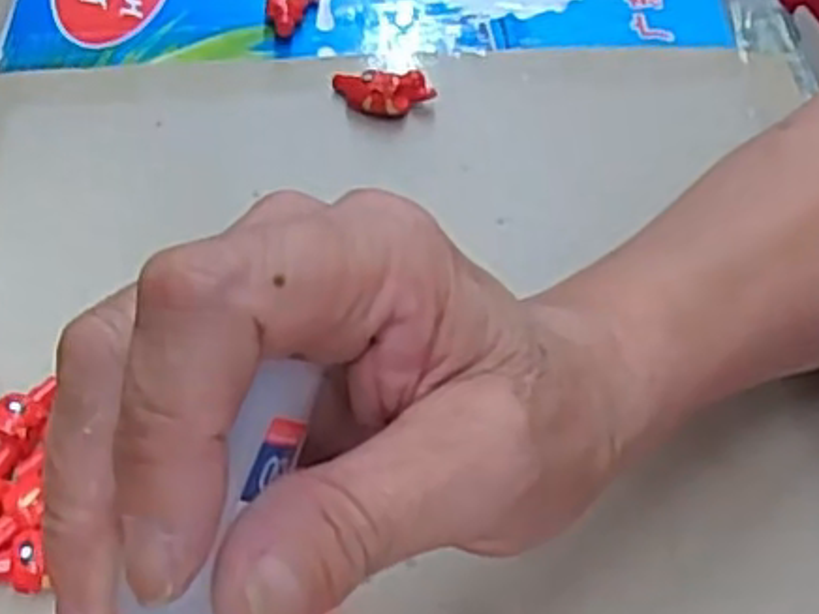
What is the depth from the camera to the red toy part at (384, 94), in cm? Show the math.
Opposite edges: (336, 94), (436, 92)
Real size across the view ≈ 3.8 cm
Apparent size = √((436 - 336)² + (94 - 92)²) = 100 px
Focal length ≈ 1090 px
Depth = focal length · real size / apparent size = 1090 · 3.8 / 100 = 41.4 cm
